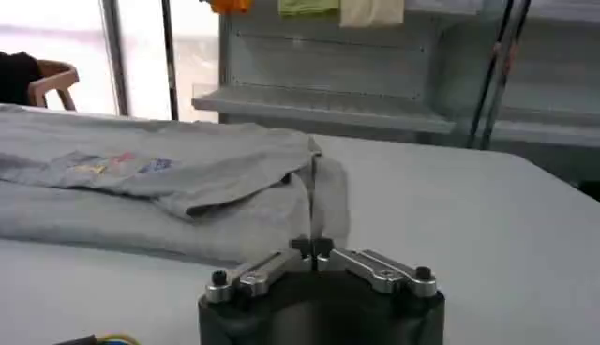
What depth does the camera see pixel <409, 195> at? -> 34.6 centimeters.
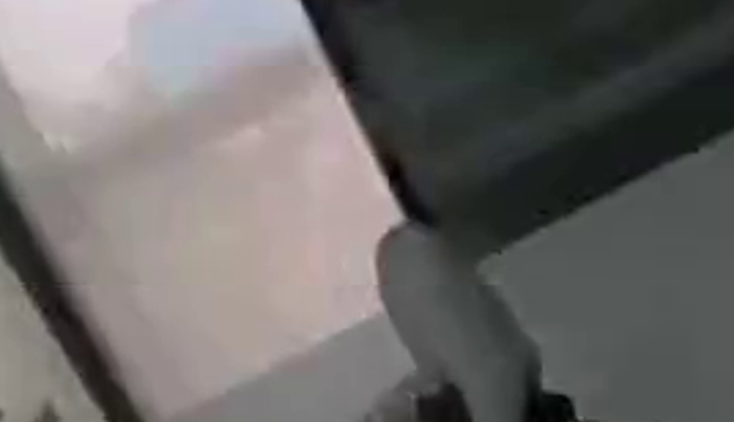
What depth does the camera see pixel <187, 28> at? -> 164.3 centimeters.
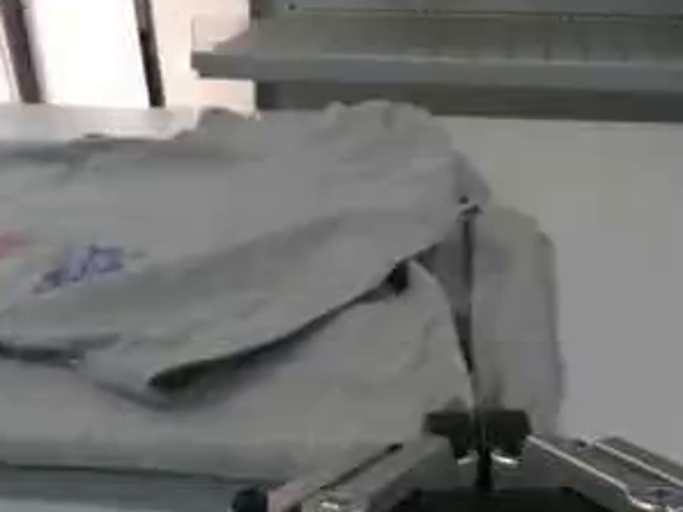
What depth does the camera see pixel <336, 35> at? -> 126.9 centimeters.
